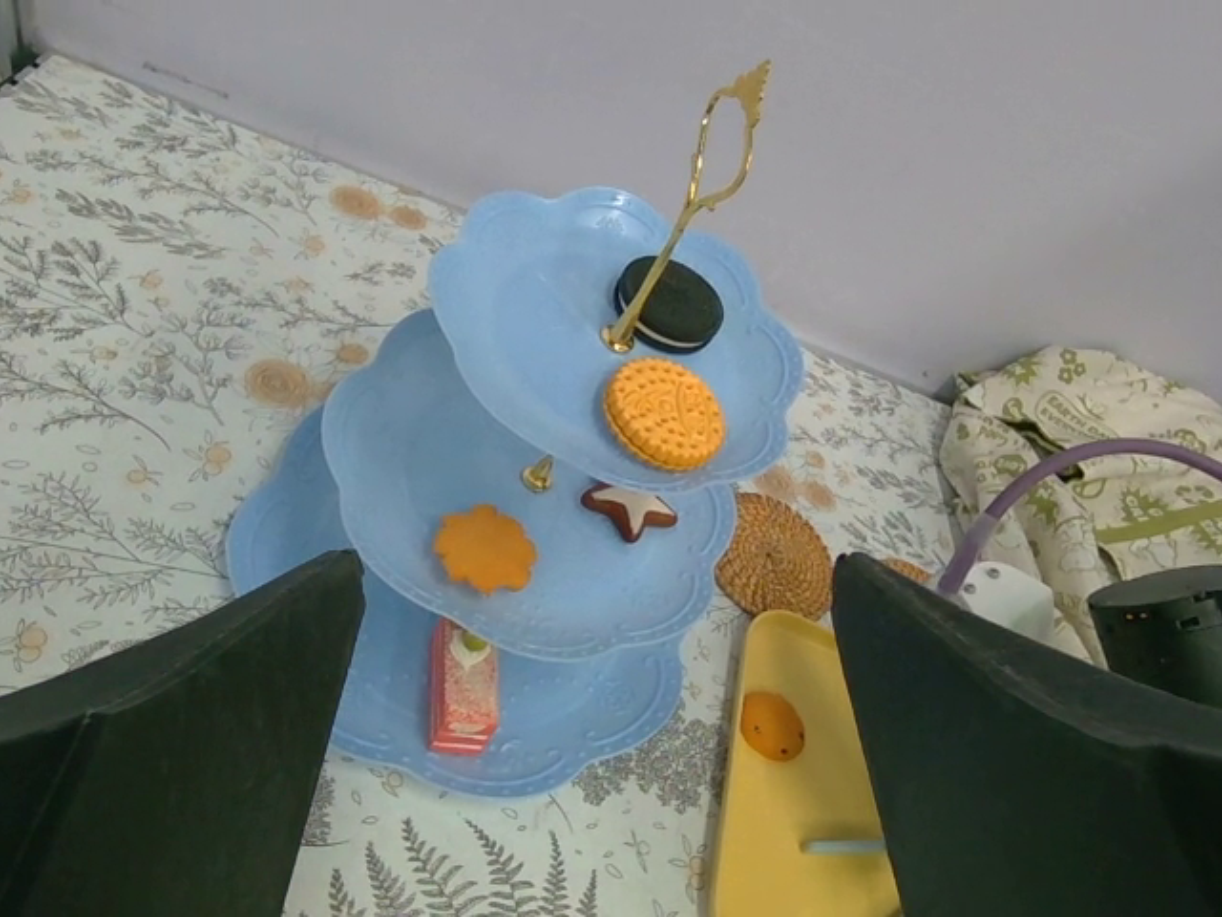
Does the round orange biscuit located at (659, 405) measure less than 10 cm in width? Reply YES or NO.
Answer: YES
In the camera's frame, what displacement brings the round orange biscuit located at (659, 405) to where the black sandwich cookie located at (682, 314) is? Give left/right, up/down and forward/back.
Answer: 1.2 cm right / 4.0 cm up / 3.5 cm forward
